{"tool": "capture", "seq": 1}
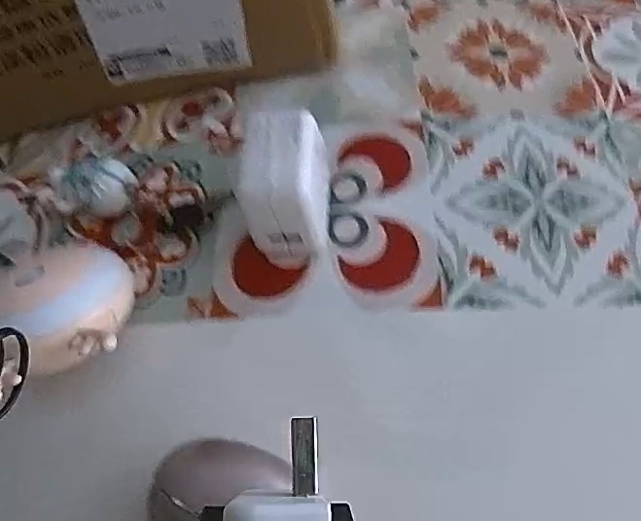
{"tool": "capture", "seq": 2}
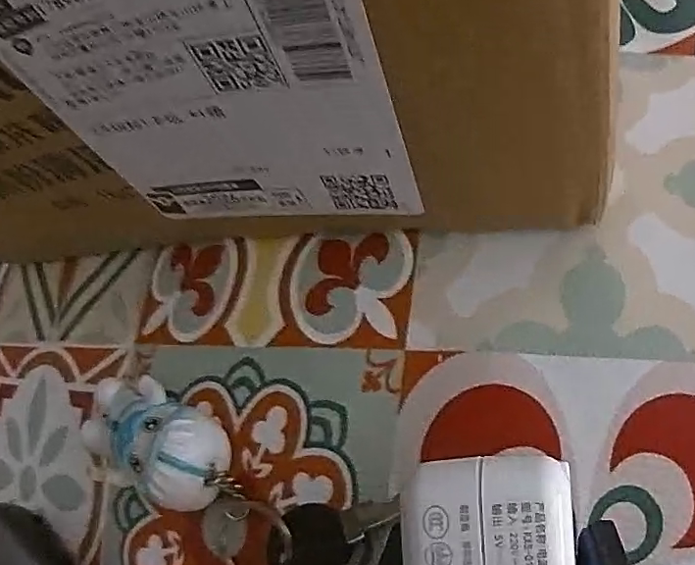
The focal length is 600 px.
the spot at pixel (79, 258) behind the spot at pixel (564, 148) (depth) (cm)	10
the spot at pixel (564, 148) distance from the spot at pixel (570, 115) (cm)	1
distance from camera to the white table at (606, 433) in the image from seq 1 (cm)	19
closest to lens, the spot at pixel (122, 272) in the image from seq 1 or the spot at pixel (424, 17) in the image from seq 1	spot at pixel (122, 272) in the image from seq 1
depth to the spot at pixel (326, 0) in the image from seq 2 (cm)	9
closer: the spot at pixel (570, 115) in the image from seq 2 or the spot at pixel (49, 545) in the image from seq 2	spot at pixel (570, 115) in the image from seq 2
